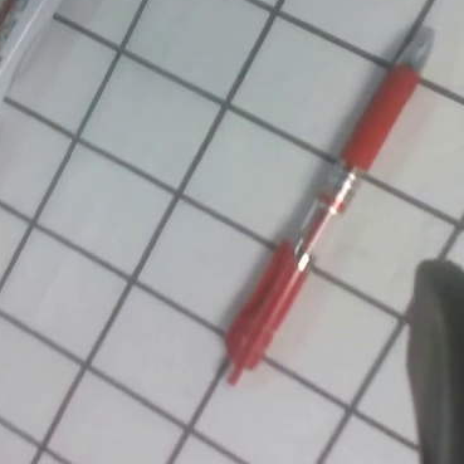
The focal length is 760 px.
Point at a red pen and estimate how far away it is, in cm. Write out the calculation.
Position in the image: (326, 200)
Edge pixels: (231, 367), (427, 27)
Size in the image = √((427 - 231)² + (367 - 27)²) = 392 px
Actual size ≈ 14.5 cm
Distance = focal length × actual size / size in the image = 760 × 14.5 / 392 = 28.1 cm
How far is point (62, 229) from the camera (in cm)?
31.2
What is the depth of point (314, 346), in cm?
28.6
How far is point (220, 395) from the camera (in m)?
0.30
